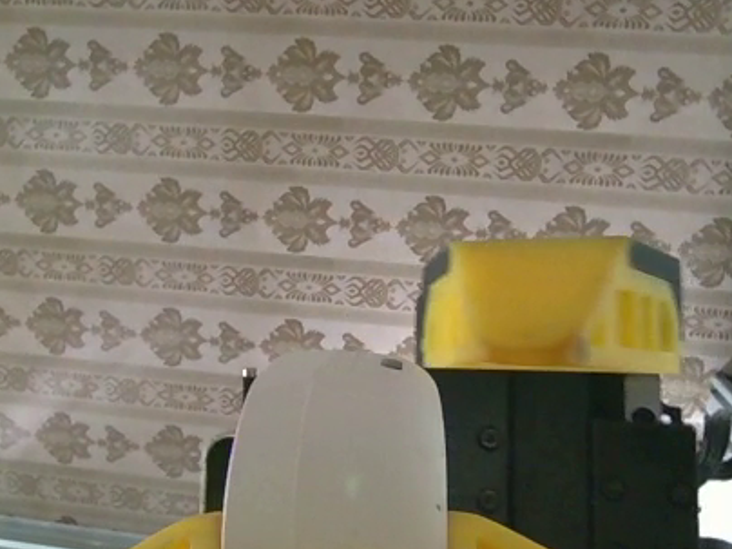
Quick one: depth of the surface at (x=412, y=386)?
~9.6 centimetres
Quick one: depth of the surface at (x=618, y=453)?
~17.3 centimetres
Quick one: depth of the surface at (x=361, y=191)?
~70.8 centimetres
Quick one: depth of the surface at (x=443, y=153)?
~69.2 centimetres
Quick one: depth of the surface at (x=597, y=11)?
~64.8 centimetres
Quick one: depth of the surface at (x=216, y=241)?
~73.4 centimetres
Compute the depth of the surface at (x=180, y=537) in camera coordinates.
~8.3 centimetres
